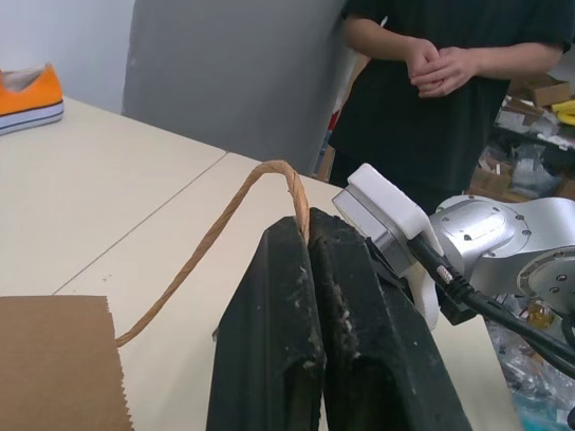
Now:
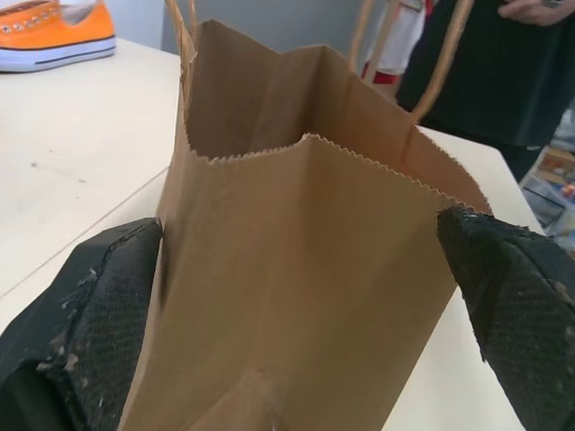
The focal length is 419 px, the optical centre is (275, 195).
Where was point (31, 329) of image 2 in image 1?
on the gripper
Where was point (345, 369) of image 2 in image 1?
out of view
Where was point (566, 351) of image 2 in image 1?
on the gripper
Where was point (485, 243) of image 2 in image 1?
on the gripper
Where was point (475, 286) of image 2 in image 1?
on the gripper
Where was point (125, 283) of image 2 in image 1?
on the gripper
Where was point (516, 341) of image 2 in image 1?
on the gripper
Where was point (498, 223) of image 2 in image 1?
on the gripper
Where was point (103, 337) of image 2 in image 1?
on the gripper
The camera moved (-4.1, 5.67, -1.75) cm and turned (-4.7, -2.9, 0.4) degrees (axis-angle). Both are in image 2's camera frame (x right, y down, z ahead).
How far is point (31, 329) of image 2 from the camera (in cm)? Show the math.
Match in image 1: it moves with the camera, so can't triangulate
Depth ≈ 6.0 cm
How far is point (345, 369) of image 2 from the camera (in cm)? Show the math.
Match in image 1: out of view, so can't triangulate
Depth ≈ 13.1 cm
